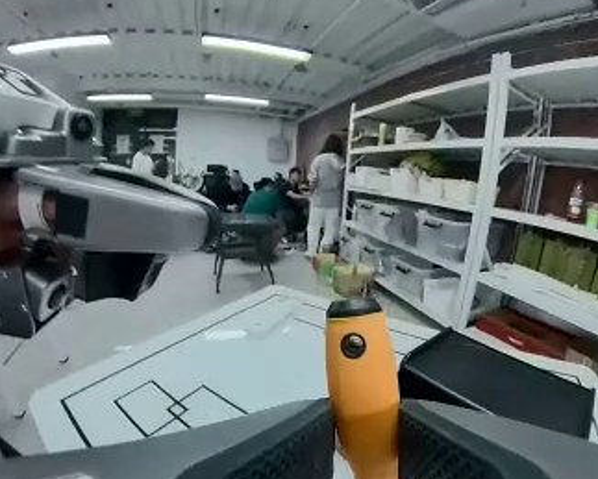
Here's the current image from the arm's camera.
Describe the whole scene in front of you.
An orange object with a dark tip is held between two dark gripper fingers, above a white table marked with black lines. A black box sits on the right side of the table, and a grey robot arm reaches in from the left. Behind the table is a room with white shelves full of bins and other items, and several people gathered toward the back.

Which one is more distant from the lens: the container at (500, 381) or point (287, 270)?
Point (287, 270).

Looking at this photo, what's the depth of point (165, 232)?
0.5 feet.

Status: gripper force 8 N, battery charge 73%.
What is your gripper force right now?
My gripper force is 8 N.

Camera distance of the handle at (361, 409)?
0.3 feet.

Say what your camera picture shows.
It shows a gripper holding an orange object over a white table with black line markings, in a room with storage shelves and people in the background.

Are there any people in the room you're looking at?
Yes, there are.

